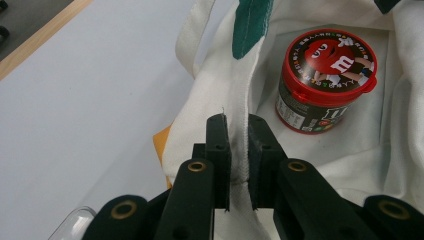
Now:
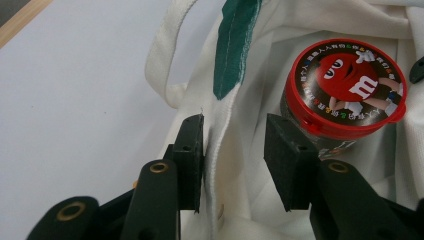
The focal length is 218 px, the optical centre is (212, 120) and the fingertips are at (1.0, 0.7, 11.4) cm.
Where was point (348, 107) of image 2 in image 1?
[329, 78]
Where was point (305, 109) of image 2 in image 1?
[296, 81]
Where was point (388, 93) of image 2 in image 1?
[361, 69]
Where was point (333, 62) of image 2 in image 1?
[319, 45]
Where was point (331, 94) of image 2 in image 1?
[316, 69]
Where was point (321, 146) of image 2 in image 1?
[311, 116]
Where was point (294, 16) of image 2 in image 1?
[297, 8]
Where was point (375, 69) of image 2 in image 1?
[353, 51]
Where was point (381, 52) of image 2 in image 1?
[359, 39]
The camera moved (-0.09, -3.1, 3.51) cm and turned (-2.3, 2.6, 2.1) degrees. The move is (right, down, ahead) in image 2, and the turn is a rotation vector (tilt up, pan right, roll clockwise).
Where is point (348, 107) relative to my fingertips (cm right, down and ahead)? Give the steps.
Match in image 1: (329, 78)
Lens distortion: small
Without the rotation = (329, 78) rotated by (2.3, -2.6, -2.1) degrees = (316, 66)
Disparity in y = 66 - 107 = -41 px
Pixels from centre = 66 - 120 = -54 px
Depth = (focal length × move down - pixels from centre × move ahead) / disparity = (218 × (-3.1) - (-54) × 3.51) / (-41) = (-675.8 - (-189.54)) / (-41) = -486.26 / (-41) = 11.9 cm
Right of the camera = (x - centre x) × depth / focal length = (348 - 212) × 11.9 / 218 = 7.4 cm
Down from the camera = (y - centre y) × depth / focal length = (107 - 120) × 11.9 / 218 = -0.7 cm
Offset = (right, down, depth) - fingertips = (7.4, -0.7, 11.9) - (1.0, 0.7, 11.4) = (6.4, -1.4, 0.5) cm
Would closing now pinch that exact spot? no
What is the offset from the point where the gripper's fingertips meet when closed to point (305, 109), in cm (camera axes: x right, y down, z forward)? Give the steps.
Match in image 1: (296, 81)
Lens distortion: small
Without the rotation = (296, 81) rotated by (2.3, -2.6, -2.1) degrees = (284, 70)
Disparity in y = 70 - 109 = -39 px
Pixels from centre = 70 - 120 = -50 px
Depth = (focal length × move down - pixels from centre × move ahead) / disparity = (218 × (-3.1) - (-50) × 3.51) / (-39) = (-675.8 - (-175.5)) / (-39) = -500.3 / (-39) = 12.8 cm
Right of the camera = (x - centre x) × depth / focal length = (305 - 212) × 12.8 / 218 = 5.5 cm
Down from the camera = (y - centre y) × depth / focal length = (109 - 120) × 12.8 / 218 = -0.6 cm
Offset = (right, down, depth) - fingertips = (5.5, -0.6, 12.8) - (1.0, 0.7, 11.4) = (4.5, -1.3, 1.4) cm
Would closing now pinch that exact spot? no
